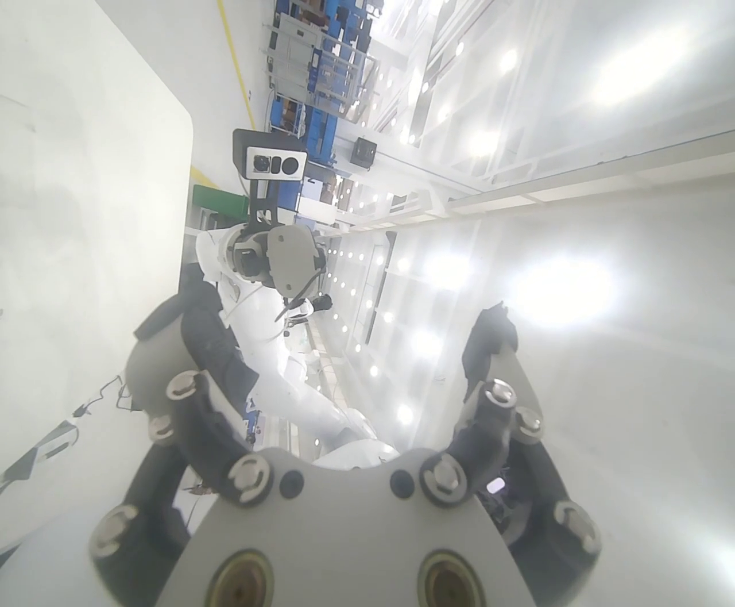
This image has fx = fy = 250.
For this image, determine the depth of point (525, 24). Give it in meters. Number only.
3.59
How far does point (518, 60) lie from the point of view of this shot? Give it in meters. Number only.
3.62
Need depth of point (390, 101) from the camera. Give it in meters. Number only.
6.33
Where along the depth axis is point (608, 506), counting from the camera? Give it in meters. Number only.
2.25
